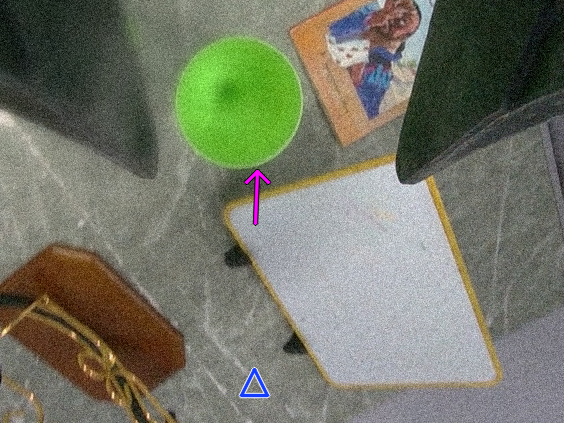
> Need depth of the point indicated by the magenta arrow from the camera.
roughly 47.2 cm
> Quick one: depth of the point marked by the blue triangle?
roughly 57.0 cm
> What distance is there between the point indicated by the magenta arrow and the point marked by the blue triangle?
roughly 28.9 cm
